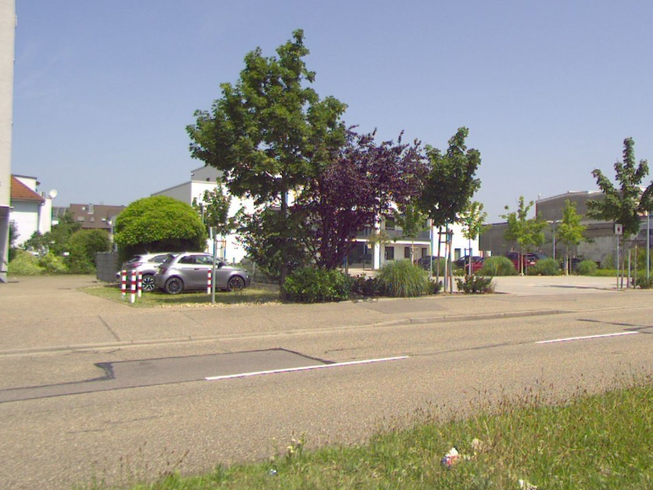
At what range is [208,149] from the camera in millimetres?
16046

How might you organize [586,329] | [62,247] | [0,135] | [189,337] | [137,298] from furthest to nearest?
[62,247], [0,135], [137,298], [586,329], [189,337]

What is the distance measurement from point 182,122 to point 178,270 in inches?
275

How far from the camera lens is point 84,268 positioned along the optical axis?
5291cm

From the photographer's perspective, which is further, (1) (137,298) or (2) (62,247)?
(2) (62,247)

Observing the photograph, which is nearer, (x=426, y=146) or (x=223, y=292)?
(x=426, y=146)

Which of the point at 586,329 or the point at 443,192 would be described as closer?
the point at 586,329

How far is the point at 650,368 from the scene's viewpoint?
7.21 meters

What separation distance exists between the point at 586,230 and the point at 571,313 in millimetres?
40445

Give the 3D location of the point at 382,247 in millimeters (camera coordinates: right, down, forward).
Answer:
(5821, 171, 59374)

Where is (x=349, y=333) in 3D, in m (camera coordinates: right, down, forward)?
(0.45, 1.61, 10.88)

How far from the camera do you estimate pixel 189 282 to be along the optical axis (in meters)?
21.6

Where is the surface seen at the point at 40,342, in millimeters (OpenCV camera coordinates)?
(-4638, 1532, 9687)

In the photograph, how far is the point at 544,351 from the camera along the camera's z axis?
350 inches

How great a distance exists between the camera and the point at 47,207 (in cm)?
6231

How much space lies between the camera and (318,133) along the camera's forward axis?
1496cm

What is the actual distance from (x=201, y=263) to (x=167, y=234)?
25.7 ft

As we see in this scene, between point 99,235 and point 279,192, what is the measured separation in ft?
141

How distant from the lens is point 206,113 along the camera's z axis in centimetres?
1551

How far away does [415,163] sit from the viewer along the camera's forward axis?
15179 mm

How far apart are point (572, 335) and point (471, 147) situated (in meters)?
9.11

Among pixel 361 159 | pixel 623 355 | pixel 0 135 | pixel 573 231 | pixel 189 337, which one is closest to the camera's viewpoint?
pixel 623 355

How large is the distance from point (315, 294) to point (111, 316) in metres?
5.34
